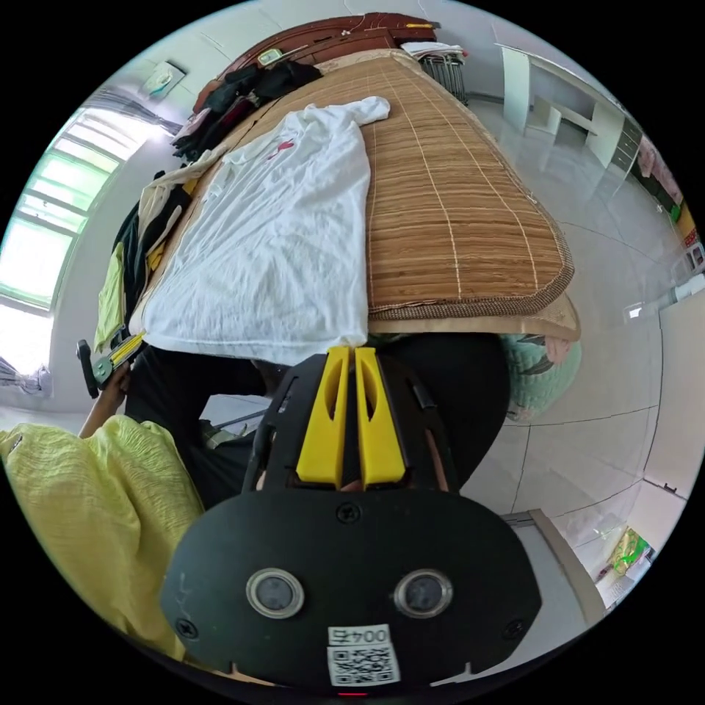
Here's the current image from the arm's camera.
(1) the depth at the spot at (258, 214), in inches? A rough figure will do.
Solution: 10 inches
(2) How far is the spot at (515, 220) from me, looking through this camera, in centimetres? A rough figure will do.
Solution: 12 centimetres
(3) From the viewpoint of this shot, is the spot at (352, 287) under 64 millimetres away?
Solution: no
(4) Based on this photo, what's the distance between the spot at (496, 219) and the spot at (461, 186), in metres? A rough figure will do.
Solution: 0.07 metres
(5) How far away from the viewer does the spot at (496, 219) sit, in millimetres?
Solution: 129 millimetres
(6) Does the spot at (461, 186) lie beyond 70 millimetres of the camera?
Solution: yes
